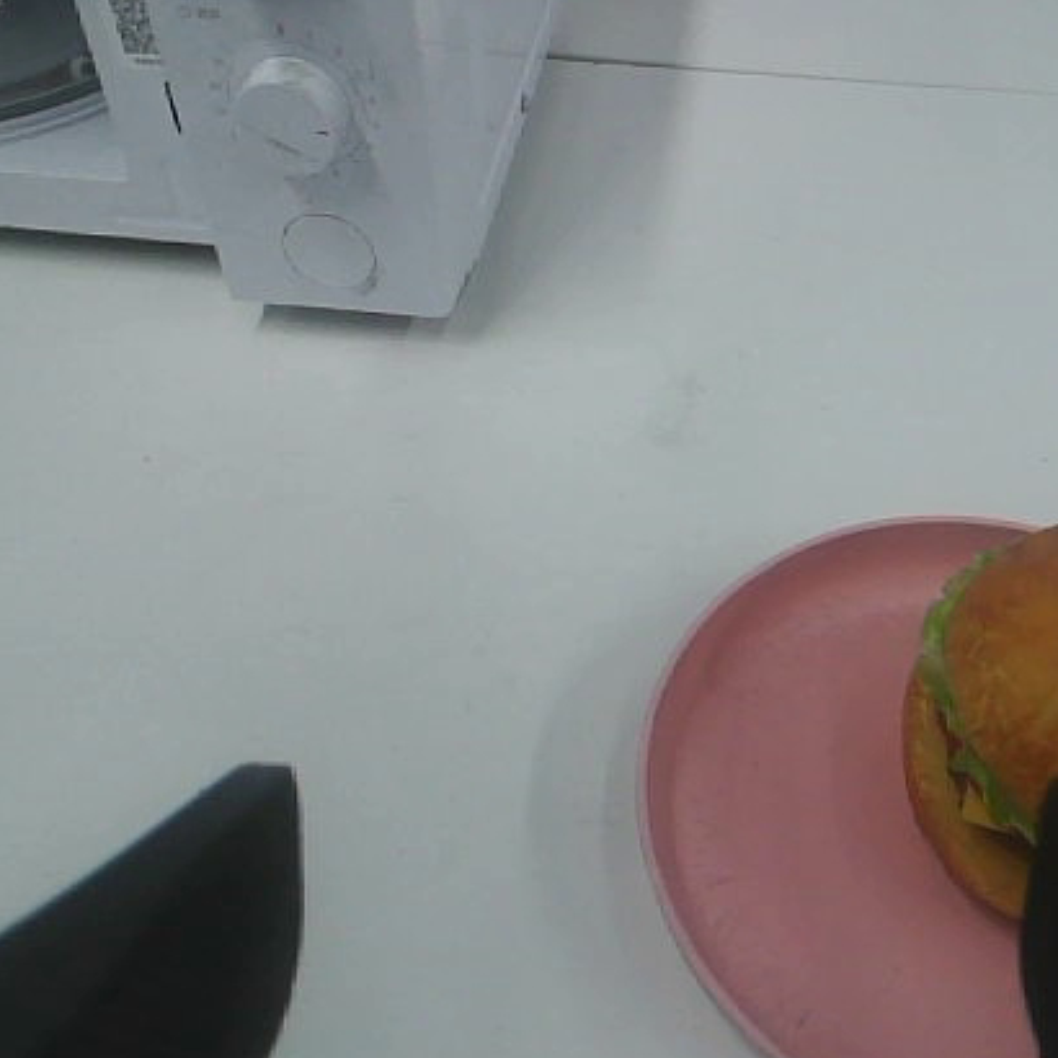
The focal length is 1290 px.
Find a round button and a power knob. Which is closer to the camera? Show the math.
Round button: pixel (329, 251), depth ~ 49.8 cm
Power knob: pixel (295, 117), depth ~ 43.9 cm
Comparison: 43.9 < 49.8
Answer: power knob
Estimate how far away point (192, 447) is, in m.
0.49
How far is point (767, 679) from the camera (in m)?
0.42
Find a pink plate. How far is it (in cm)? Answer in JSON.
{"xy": [816, 917], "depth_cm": 37.3}
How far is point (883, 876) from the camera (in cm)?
38.2
